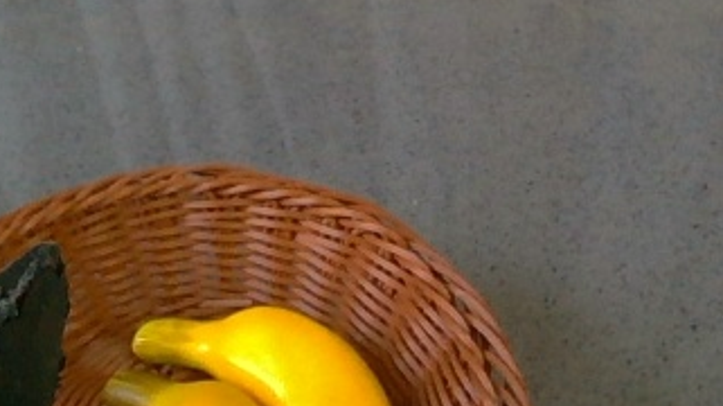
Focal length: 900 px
**Question:** If the image is split into two equal columns numbered 0 and 1 from the left, which holds the basket at (208, 242), column 1 or column 0?
**Answer:** column 0

**Question:** If the basket at (208, 242) were knocked straight sideways toward the closer of the photo's left and right edges, which edge would it head for, left or right?
**Answer:** left

